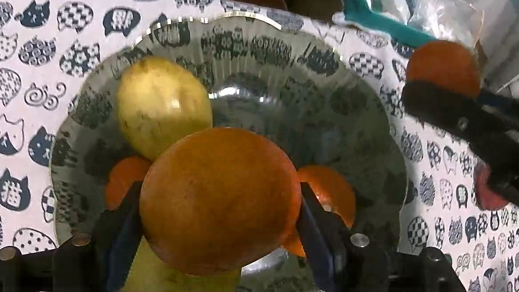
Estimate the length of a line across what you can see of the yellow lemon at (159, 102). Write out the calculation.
Real size ≈ 5.9 cm
Edges: (119, 126), (198, 80)
Size in pixels = √((198 - 119)² + (126 - 80)²) = 91 px
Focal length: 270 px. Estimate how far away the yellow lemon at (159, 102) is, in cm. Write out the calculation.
Depth = focal length · real size / size in pixels = 270 · 5.9 / 91 = 17.5 cm
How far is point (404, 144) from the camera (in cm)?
21.6
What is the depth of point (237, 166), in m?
0.083
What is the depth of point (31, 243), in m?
0.158
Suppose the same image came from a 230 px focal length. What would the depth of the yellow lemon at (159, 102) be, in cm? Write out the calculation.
Depth = focal length · real size / size in pixels = 230 · 5.9 / 91 = 14.9 cm
